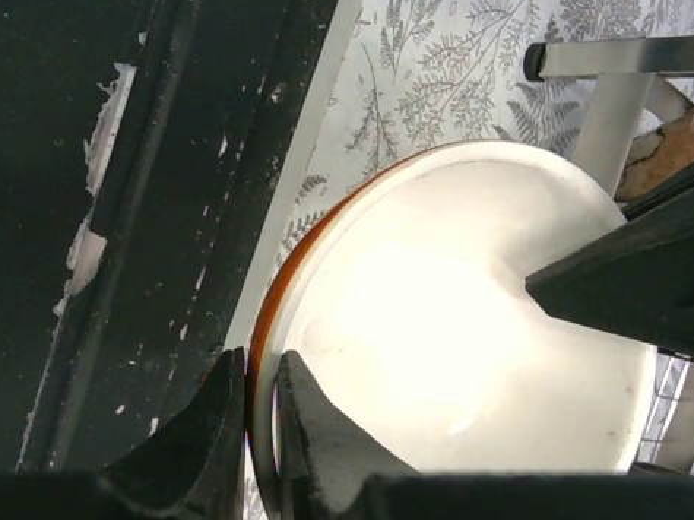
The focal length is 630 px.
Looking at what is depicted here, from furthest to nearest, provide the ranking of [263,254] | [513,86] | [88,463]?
[513,86] → [263,254] → [88,463]

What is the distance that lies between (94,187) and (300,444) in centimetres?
18.0

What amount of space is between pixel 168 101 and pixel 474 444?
0.17m

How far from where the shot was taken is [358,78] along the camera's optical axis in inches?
12.49

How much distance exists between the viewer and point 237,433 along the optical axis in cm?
9.0

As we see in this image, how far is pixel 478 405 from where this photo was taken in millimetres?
191

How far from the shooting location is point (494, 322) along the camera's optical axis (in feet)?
0.61

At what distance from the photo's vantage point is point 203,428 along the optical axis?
0.09 metres

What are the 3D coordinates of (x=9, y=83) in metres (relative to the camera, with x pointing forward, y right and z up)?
(0.205, -0.115, 0.061)

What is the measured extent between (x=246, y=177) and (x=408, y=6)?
0.415 ft

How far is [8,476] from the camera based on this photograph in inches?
1.23

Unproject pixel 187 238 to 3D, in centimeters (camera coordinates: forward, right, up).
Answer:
(26.9, -6.9, 0.9)

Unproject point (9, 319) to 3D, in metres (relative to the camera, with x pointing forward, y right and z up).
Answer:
(0.220, -0.125, -0.022)

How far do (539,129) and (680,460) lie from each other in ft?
1.10

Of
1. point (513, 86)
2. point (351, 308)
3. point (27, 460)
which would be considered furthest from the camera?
point (513, 86)

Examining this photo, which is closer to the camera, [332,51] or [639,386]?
[639,386]

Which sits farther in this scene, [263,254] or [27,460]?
[263,254]

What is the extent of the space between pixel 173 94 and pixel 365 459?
0.671 ft

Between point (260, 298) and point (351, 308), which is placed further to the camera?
point (260, 298)

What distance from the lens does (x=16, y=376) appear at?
0.23 metres

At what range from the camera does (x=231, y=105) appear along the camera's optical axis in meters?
0.27

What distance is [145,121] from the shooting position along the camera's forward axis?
243mm

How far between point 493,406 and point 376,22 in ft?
0.67
